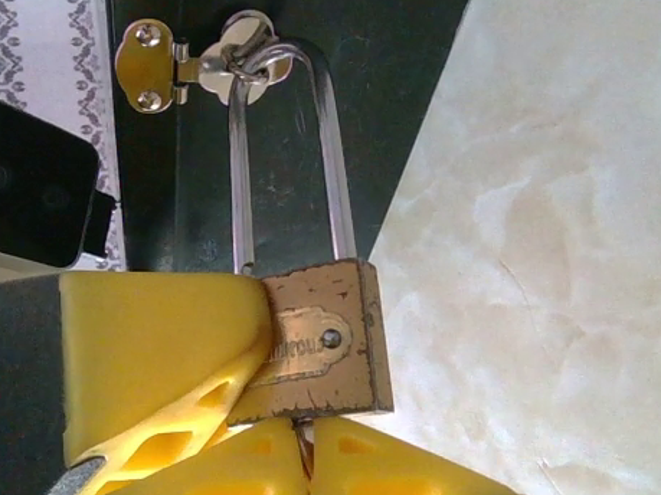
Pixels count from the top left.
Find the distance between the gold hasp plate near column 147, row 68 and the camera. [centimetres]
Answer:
12.7 centimetres
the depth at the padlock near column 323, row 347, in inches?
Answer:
3.8 inches
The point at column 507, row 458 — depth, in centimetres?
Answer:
15.0 centimetres
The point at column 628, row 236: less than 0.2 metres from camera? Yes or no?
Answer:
yes
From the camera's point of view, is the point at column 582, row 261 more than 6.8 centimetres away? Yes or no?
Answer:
yes
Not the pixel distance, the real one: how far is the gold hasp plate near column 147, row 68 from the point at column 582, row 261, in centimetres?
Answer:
10.4 centimetres
